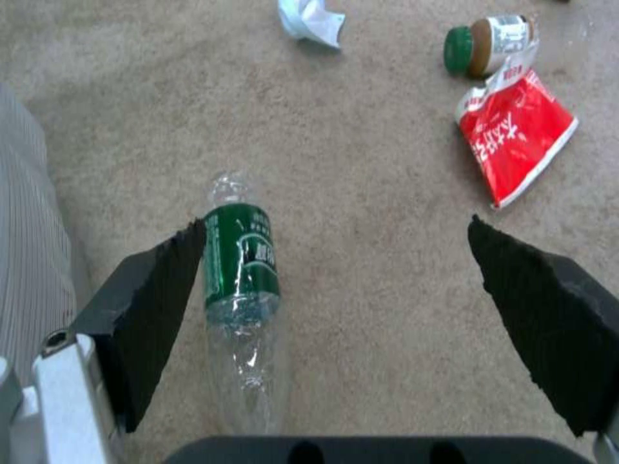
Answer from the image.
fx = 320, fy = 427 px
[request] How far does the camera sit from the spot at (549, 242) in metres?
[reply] Roughly 0.307 metres.
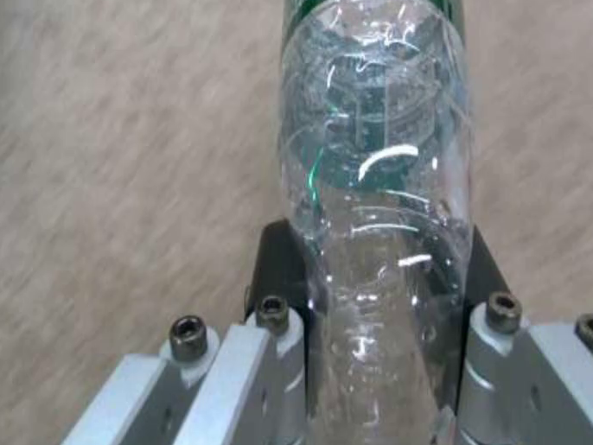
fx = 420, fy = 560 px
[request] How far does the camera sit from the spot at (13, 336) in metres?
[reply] Roughly 0.158 metres.
